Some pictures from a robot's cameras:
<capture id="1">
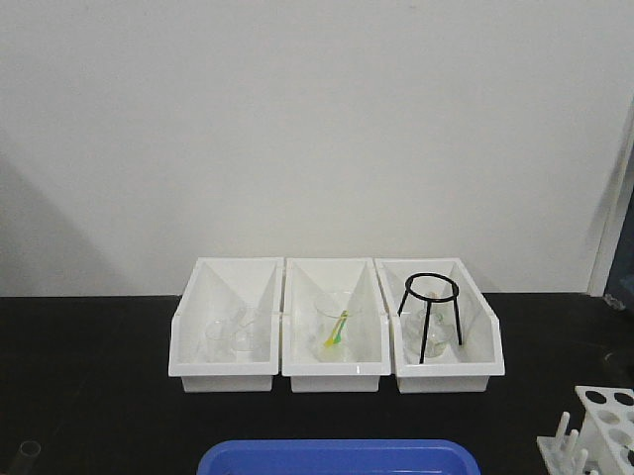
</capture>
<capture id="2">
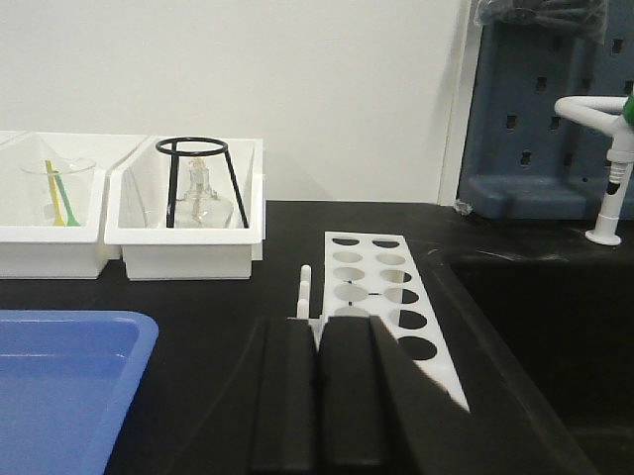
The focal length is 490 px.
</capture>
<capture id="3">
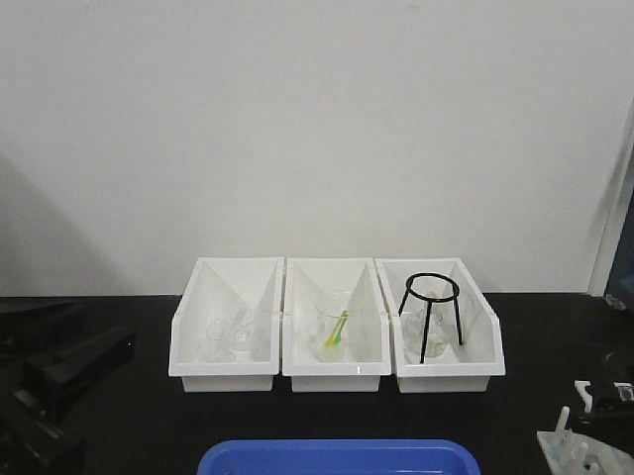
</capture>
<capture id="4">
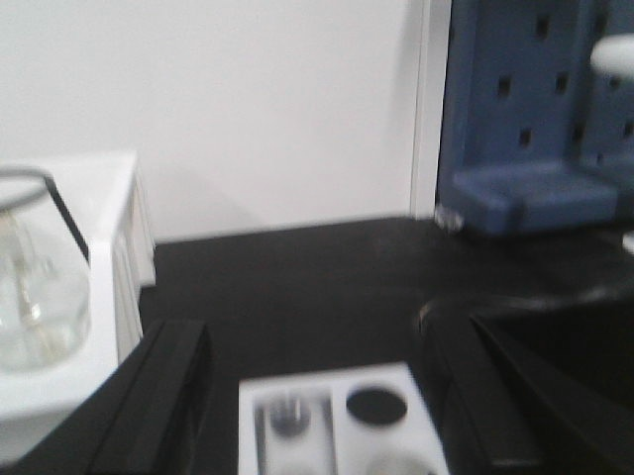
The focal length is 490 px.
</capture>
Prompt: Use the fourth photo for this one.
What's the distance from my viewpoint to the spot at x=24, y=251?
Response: approx. 12.9 inches

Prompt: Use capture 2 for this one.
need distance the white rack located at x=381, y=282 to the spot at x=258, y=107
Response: approx. 18.6 inches

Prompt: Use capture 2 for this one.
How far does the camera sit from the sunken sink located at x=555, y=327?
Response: approx. 25.9 inches

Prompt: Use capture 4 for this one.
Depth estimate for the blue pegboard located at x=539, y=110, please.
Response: approx. 21.7 inches

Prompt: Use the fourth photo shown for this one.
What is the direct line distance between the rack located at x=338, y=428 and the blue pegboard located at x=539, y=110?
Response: approx. 19.3 inches

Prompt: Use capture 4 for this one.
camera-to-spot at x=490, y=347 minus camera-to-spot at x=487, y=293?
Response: approx. -13.2 inches

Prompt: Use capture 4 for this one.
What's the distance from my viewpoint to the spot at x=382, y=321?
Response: approx. 15.6 inches

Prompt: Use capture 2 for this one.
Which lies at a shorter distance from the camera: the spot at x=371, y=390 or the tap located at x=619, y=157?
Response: the spot at x=371, y=390

